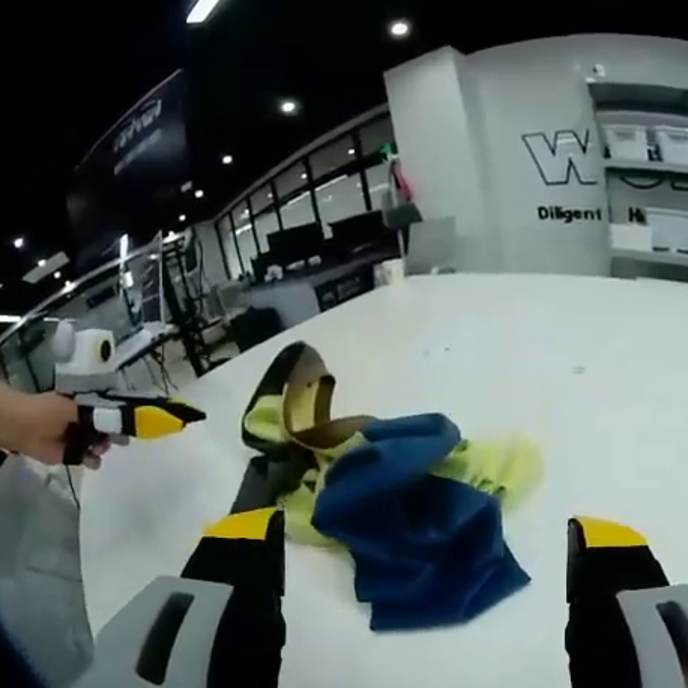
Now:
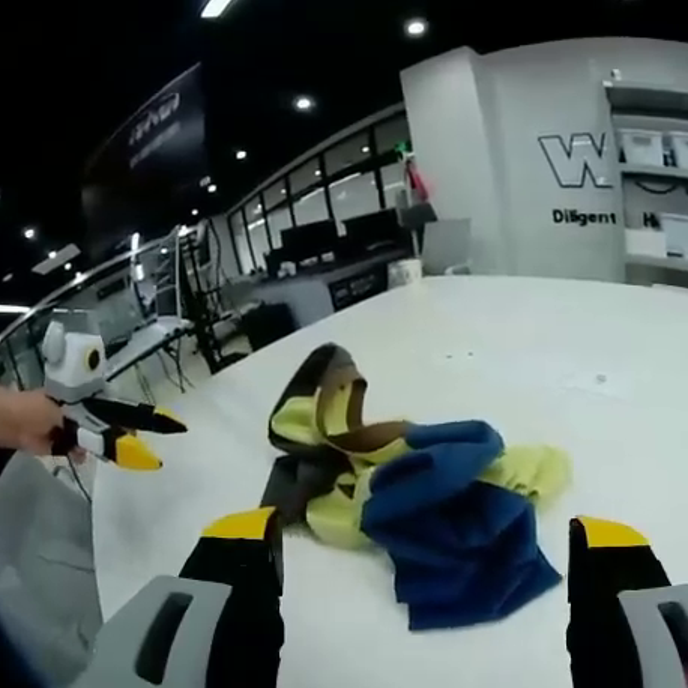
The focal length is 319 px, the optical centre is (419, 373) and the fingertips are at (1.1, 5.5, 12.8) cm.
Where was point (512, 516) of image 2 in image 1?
[473, 511]
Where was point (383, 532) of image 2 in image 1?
[339, 528]
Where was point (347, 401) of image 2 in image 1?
[314, 398]
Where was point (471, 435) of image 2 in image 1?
[427, 428]
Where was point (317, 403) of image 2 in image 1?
[285, 401]
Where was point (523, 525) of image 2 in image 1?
[487, 521]
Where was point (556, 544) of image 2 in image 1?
[526, 542]
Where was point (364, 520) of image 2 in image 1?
[316, 516]
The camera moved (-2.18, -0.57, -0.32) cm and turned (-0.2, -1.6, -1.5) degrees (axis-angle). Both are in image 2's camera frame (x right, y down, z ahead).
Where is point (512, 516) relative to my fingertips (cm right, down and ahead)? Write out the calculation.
In image 1: (473, 511)
Lens distortion: too large to triangulate
Depth by eye ≈ 16.9 cm
Right of the camera ≈ 5.5 cm
Down from the camera ≈ 8.4 cm
From the fingertips = (right, down, depth) − fingertips = (5.5, 8.4, 16.9) − (1.1, 5.5, 12.8) = (4.4, 2.9, 4.1) cm
If I closed now, would that point be between the fingertips? no
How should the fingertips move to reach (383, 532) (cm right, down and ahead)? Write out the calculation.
In image 1: (339, 528)
Lens distortion: too large to triangulate
Depth by eye ≈ 14.8 cm
Right of the camera ≈ -1.8 cm
Down from the camera ≈ 8.2 cm
From the fingertips = (right, down, depth) − fingertips = (-1.8, 8.2, 14.8) − (1.1, 5.5, 12.8) = (-2.9, 2.7, 2.0) cm
If I closed now, would that point be between the fingertips? no
